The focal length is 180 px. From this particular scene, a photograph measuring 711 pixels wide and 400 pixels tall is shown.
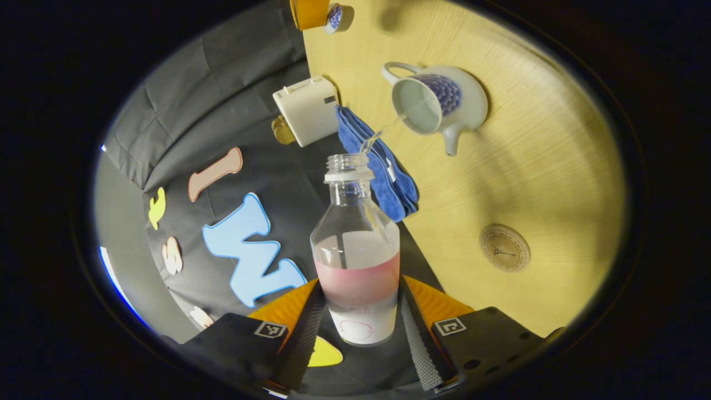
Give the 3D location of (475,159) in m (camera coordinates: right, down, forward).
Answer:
(0.161, -0.065, 0.194)

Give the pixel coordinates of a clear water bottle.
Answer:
(358,244)

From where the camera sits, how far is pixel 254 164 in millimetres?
568

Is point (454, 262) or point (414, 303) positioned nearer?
point (414, 303)

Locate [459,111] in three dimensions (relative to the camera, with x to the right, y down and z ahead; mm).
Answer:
(86, -85, 111)

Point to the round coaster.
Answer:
(504, 248)

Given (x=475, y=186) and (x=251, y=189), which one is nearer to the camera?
(x=475, y=186)

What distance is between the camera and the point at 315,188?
553 millimetres

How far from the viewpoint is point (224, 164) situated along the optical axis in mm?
559

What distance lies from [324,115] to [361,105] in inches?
5.95

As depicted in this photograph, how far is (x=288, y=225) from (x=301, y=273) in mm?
175

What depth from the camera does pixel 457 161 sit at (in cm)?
22.8

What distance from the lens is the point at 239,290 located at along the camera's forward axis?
18.15 inches

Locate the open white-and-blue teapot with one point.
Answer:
(436, 105)

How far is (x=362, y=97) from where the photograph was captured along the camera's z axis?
361 millimetres

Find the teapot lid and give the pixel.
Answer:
(338, 16)

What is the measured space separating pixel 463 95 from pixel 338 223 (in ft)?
0.50

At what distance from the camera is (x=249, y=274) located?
1.556 feet

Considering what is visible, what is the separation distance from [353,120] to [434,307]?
1.629 feet

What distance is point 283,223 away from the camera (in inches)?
20.72

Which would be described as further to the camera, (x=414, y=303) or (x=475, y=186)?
(x=475, y=186)
